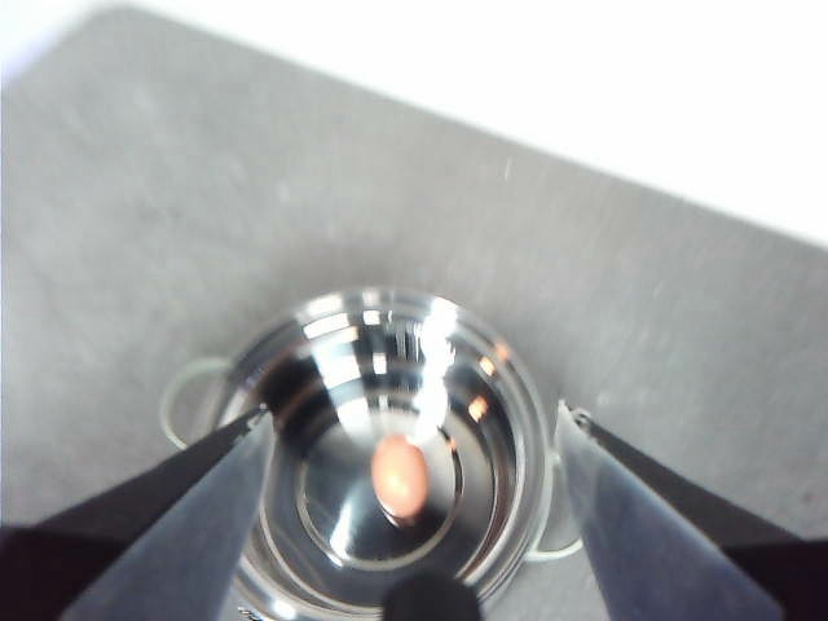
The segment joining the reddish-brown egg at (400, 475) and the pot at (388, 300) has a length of 13.1 cm.
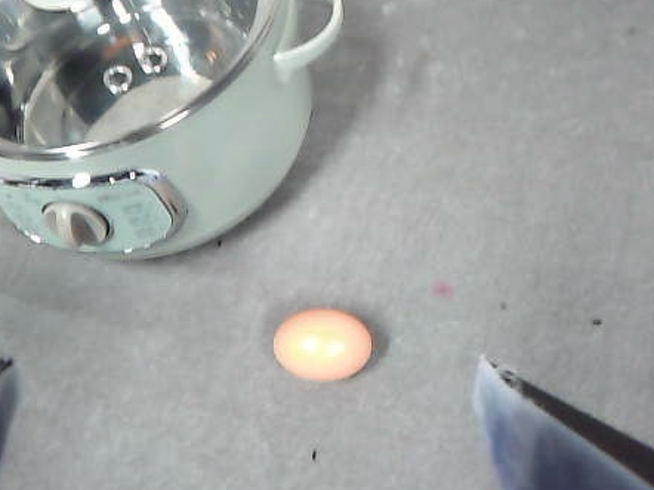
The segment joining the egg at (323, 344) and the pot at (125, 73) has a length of 26.2 cm.
